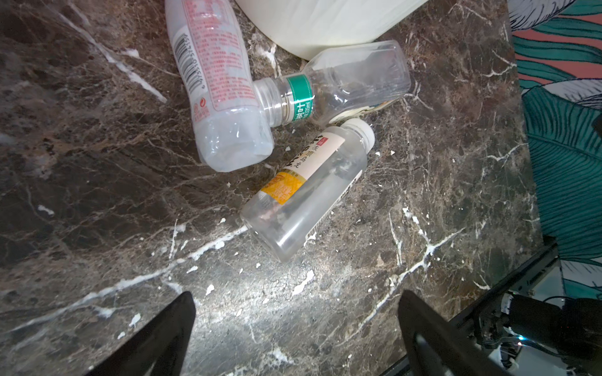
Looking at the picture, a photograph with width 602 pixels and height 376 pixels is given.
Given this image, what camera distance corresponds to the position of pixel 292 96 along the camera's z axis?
185 millimetres

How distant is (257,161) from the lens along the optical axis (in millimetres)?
169

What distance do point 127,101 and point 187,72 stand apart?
6.3 cm

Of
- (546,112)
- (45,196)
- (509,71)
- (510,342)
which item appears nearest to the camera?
(45,196)

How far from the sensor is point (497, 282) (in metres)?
0.396

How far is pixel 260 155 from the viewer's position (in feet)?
0.514

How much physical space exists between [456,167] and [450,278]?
172mm

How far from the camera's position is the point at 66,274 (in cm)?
14.7

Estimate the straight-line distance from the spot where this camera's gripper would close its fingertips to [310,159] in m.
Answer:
0.111

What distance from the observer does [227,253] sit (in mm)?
193

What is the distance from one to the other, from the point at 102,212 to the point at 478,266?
52.7 centimetres

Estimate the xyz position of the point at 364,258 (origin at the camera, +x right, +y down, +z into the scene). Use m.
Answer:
(0.085, 0.088, 0.261)

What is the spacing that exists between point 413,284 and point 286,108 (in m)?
0.284

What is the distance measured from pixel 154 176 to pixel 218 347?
14.9 centimetres

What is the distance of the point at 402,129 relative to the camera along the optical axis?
307 mm

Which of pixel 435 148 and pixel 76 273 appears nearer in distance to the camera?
pixel 76 273

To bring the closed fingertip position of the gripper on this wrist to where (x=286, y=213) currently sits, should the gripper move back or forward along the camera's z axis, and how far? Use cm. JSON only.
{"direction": "forward", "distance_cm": 6.6}

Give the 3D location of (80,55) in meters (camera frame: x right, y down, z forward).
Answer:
(-0.161, -0.089, 0.158)

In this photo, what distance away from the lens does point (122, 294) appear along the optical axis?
0.159 meters

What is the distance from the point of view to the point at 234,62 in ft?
0.495

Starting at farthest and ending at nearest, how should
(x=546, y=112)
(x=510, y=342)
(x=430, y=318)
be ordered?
(x=546, y=112) → (x=510, y=342) → (x=430, y=318)

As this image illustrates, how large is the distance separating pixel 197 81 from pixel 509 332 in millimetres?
590

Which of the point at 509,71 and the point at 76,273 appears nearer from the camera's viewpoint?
the point at 76,273

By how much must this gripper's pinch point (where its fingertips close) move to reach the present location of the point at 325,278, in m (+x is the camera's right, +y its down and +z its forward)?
(0.034, 0.050, 0.141)

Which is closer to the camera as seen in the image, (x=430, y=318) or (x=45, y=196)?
(x=430, y=318)

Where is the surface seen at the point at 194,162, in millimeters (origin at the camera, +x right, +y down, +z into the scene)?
(-89, -17, 187)

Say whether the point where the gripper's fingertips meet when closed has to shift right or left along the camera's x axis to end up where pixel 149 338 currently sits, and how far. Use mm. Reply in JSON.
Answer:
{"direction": "left", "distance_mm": 47}
